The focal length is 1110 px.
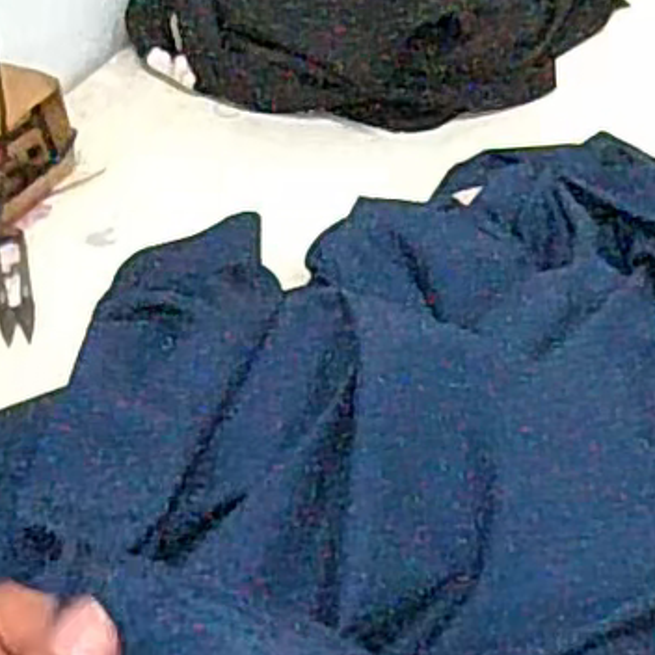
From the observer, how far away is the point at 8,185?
78.1 cm

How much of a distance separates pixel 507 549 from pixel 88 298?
1.144 feet

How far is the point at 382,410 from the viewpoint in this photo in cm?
54.2

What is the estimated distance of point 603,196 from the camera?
687 mm

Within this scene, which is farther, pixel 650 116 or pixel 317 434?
pixel 650 116

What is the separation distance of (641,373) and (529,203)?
0.143 metres

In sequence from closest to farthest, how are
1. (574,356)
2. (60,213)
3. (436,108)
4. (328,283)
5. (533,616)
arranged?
(533,616) < (574,356) < (328,283) < (60,213) < (436,108)

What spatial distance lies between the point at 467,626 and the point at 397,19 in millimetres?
565

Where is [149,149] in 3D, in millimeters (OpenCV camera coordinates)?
(-135, -135, 841)

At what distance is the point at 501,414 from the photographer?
551 mm

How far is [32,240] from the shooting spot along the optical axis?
77.2 centimetres

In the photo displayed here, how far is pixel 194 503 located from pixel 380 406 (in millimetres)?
99

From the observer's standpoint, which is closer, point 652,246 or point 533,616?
point 533,616

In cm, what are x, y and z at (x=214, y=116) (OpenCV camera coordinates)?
(-9.0, -16.9, 87.8)

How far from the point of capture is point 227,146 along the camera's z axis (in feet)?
2.760

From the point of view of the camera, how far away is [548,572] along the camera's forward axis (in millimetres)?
504

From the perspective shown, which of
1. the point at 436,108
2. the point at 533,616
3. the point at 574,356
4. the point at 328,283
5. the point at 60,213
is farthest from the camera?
the point at 436,108

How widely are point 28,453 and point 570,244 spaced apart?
315mm

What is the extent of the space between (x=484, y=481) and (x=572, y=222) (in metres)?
0.196

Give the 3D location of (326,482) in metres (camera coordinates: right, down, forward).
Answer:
(0.000, 0.070, 0.515)

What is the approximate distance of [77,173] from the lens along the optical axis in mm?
822

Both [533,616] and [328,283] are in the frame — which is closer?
[533,616]

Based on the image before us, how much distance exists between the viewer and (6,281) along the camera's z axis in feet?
2.428
